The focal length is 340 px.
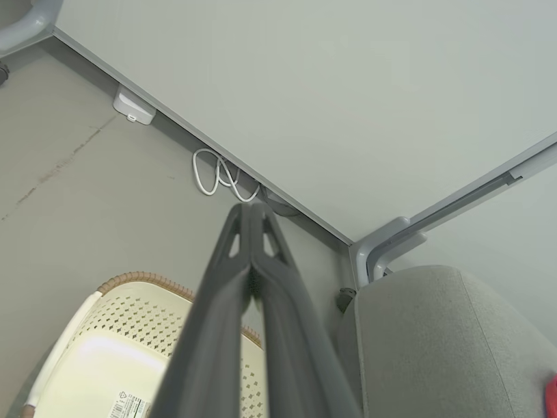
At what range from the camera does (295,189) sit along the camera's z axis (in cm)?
86.8

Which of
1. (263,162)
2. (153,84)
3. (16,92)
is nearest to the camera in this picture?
(16,92)

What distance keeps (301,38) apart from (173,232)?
450 mm

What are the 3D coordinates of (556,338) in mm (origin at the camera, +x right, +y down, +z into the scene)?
(979, 456, 1214)

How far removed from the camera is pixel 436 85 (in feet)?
2.17

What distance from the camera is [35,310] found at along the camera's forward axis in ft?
1.42

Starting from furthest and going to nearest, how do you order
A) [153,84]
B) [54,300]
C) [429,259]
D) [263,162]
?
[429,259] → [263,162] → [153,84] → [54,300]

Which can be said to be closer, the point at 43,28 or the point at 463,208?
the point at 43,28

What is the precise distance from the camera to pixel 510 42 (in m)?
0.60

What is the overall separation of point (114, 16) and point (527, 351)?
94.5 centimetres

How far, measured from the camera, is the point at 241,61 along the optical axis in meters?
0.65

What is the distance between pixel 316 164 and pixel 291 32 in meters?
0.31

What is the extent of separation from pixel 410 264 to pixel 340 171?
41.1cm

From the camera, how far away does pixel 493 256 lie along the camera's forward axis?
97.4 centimetres

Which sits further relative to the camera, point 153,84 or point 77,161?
point 153,84

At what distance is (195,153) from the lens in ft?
2.73

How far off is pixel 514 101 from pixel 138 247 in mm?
783

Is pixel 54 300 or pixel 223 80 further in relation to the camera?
pixel 223 80

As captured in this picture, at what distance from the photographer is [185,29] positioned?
24.30 inches

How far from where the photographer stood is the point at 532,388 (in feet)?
1.61

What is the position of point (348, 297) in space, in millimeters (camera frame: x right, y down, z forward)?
(181, 227, 887)

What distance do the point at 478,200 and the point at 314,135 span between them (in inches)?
17.45

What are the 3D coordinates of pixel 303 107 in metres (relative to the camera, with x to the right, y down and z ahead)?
(0.054, -0.219, 0.712)
